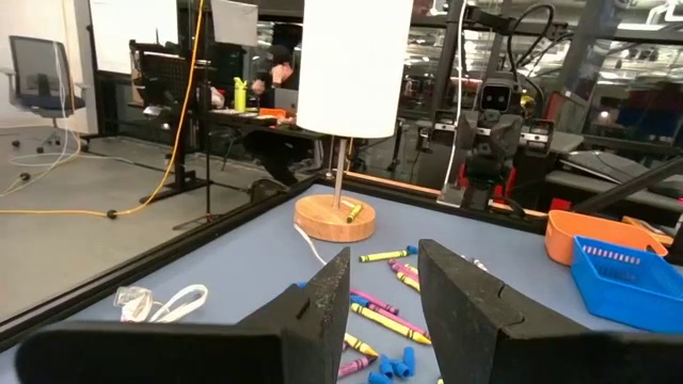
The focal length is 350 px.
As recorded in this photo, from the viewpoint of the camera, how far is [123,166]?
3.37 meters

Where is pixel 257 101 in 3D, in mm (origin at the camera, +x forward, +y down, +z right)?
(2555, -695, -642)

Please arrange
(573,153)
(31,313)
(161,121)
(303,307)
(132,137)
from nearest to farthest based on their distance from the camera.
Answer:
(303,307)
(31,313)
(573,153)
(161,121)
(132,137)

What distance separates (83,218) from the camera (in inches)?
89.28

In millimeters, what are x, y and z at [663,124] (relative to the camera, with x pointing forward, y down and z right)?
(3138, -656, 2923)

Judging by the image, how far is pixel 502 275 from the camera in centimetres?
50.5

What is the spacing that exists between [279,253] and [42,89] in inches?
164.26

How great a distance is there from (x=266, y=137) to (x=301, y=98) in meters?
2.08

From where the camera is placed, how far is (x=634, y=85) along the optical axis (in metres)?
3.19

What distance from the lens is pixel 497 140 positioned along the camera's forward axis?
0.50 metres

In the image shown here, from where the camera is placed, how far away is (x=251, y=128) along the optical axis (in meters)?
2.20

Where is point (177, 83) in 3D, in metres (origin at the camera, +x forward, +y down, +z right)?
(2.233, -0.729, -1.084)

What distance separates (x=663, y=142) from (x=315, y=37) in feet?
13.24

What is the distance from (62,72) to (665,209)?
4.55 meters

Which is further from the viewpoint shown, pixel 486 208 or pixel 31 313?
pixel 486 208

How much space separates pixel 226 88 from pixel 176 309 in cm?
277.7

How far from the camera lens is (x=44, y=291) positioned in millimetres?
1544

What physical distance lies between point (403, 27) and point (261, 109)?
7.088ft

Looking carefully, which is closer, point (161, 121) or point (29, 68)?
point (161, 121)

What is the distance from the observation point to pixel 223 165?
12.446 ft

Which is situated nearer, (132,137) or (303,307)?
(303,307)

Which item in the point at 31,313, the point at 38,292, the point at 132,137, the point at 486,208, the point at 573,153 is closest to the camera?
the point at 31,313

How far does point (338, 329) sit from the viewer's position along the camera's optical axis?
0.08 meters
